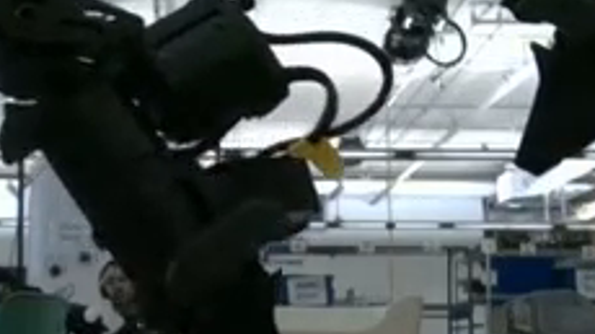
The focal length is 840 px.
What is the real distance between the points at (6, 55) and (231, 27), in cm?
12.1
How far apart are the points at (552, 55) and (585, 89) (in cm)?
2.9
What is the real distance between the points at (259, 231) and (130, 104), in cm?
13.0
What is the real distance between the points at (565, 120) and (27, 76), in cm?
33.1
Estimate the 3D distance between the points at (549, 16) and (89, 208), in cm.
27.8
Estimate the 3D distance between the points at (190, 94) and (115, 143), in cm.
4.9
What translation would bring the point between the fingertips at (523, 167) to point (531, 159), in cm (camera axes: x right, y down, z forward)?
-0.3, -0.3, -1.9
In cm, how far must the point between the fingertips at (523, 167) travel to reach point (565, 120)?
4.7
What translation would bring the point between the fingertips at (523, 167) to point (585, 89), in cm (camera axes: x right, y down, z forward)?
1.7, -4.1, -5.2
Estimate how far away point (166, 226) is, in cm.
41.9
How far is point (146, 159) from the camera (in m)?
0.429
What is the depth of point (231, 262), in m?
0.349
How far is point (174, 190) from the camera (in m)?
0.427
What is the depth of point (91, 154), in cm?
42.9
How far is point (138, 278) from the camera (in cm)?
41.8
